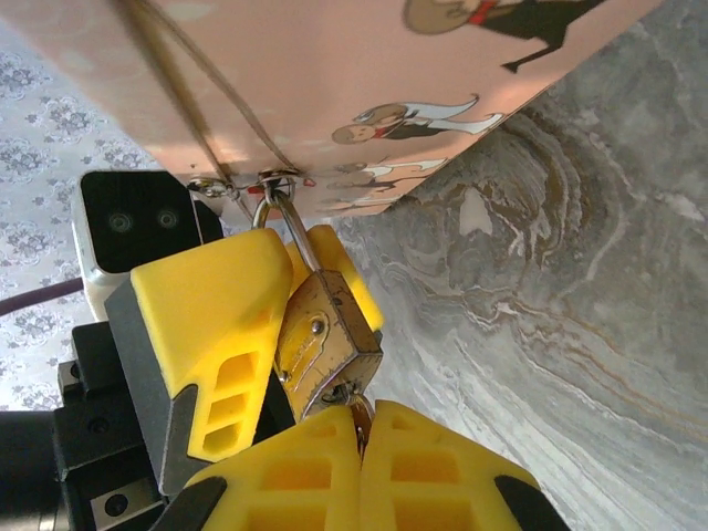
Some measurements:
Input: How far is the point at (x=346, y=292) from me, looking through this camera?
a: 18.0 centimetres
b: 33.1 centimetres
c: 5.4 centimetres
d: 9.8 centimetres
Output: d
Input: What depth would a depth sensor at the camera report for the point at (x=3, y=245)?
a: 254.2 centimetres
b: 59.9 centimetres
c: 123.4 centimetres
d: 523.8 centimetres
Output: b
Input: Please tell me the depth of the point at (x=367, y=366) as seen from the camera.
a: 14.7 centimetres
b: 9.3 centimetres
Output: b
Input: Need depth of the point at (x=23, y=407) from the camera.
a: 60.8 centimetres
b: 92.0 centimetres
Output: a
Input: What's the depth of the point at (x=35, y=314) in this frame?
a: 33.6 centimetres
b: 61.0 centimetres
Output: b
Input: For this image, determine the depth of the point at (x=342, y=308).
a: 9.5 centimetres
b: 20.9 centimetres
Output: a
